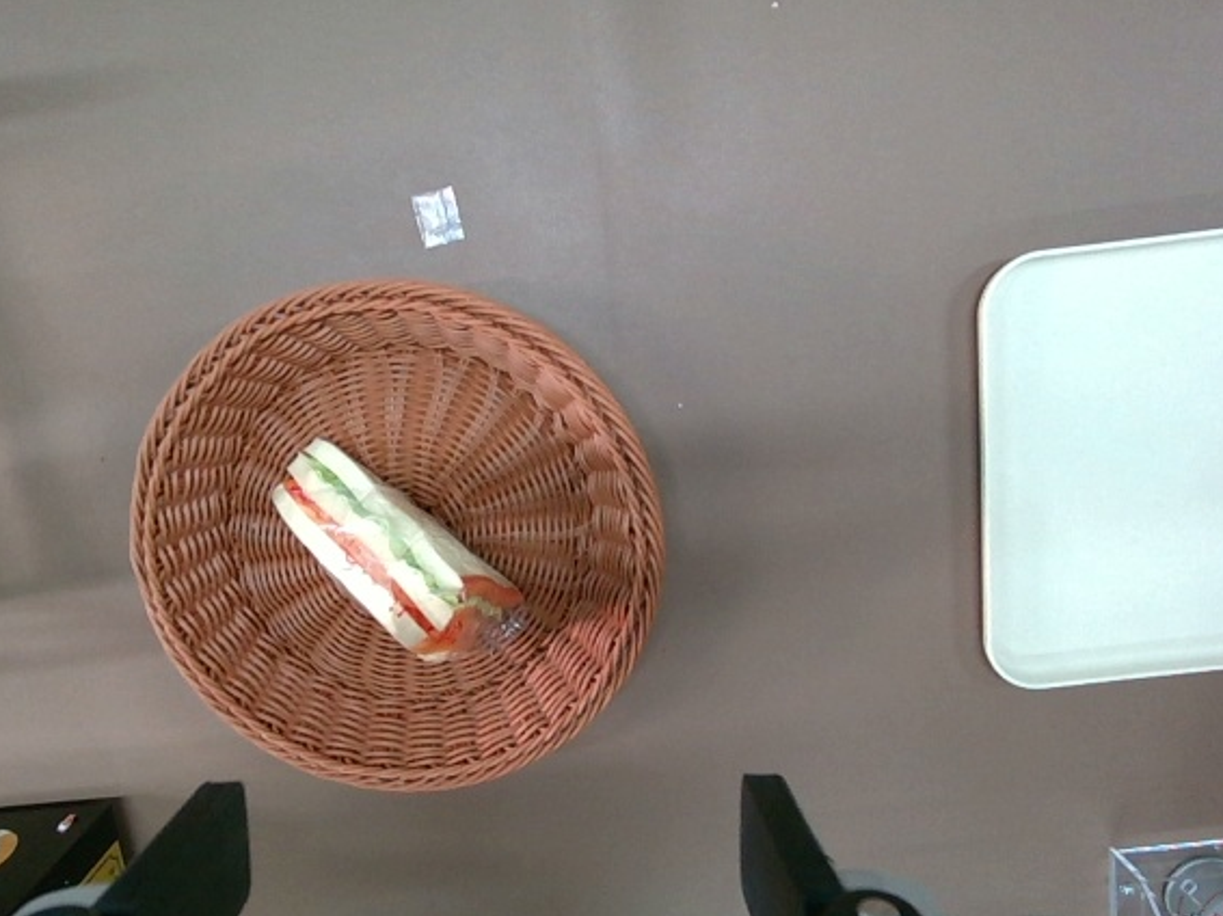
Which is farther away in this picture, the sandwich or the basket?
the basket
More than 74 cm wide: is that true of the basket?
no
